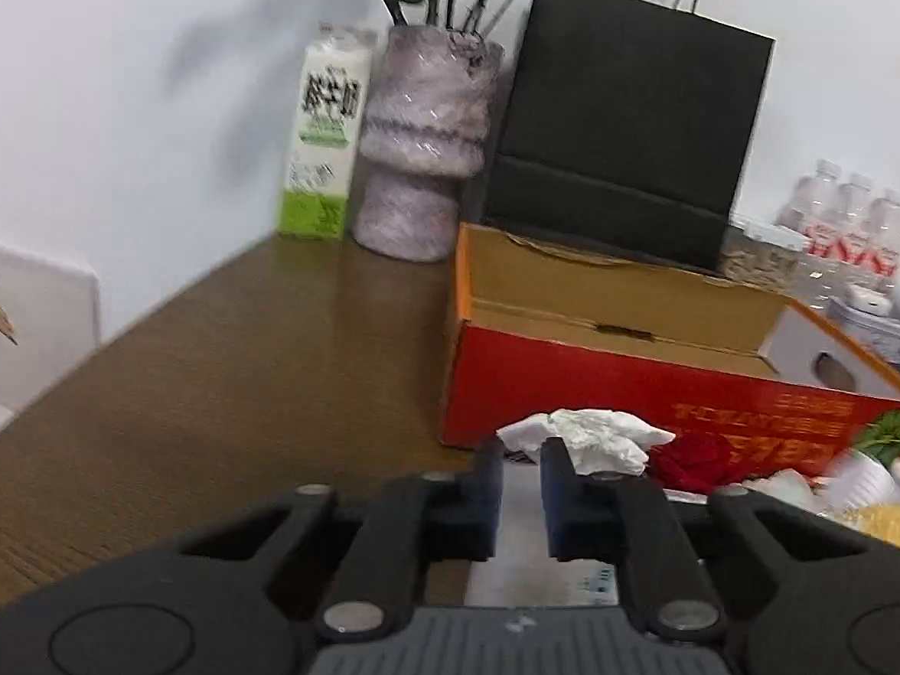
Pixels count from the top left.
**Question:** I'm about to grab the flower vase. How wide is it? Measure in cm. No need to be exact.
**Answer:** 13

**Question:** How far is the white plastic bottle at (887, 226) from where the picture was taken? Measure in cm. No need to be exact.
**Answer:** 67

